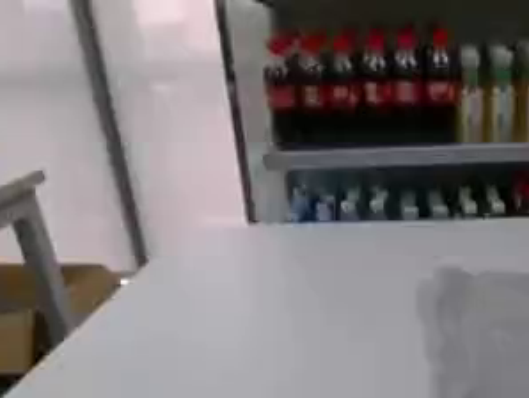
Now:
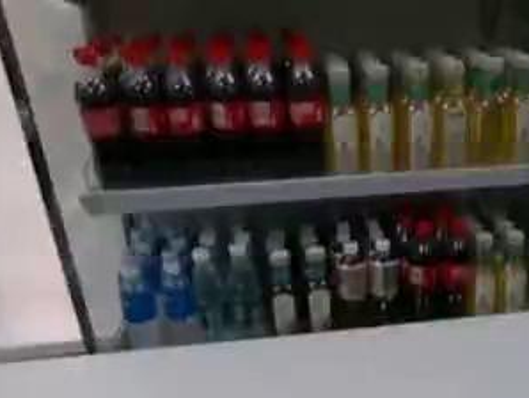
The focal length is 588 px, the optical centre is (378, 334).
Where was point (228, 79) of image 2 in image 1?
[380, 63]
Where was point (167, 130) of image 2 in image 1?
[330, 104]
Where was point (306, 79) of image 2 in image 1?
[443, 63]
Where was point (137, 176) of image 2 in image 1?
[306, 140]
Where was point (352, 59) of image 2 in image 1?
[483, 46]
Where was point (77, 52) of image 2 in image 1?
[269, 43]
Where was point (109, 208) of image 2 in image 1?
[284, 166]
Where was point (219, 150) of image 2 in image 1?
[370, 121]
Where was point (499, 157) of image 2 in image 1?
out of view
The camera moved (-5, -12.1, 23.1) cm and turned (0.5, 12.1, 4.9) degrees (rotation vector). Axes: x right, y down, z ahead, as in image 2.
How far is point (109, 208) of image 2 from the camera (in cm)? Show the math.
Match in image 1: (284, 166)
Lens distortion: small
With the camera's turn undone = (284, 166) rotated by (-0.5, -12.1, -4.9) degrees = (136, 176)
Shift in y = 176 - 208 = -32 px
Pixels from centre = 176 - 334 = -158 px
Depth = (focal length * move down - pixels from centre * move ahead) / shift = (588 * (-12.1) - (-158) * 23.1) / (-32) = (-7114.8 - (-3649.8)) / (-32) = -3465 / (-32) = 108.3 cm
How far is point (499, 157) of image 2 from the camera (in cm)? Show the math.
Match in image 1: out of view, so can't triangulate
Depth by eye: about 118.0 cm
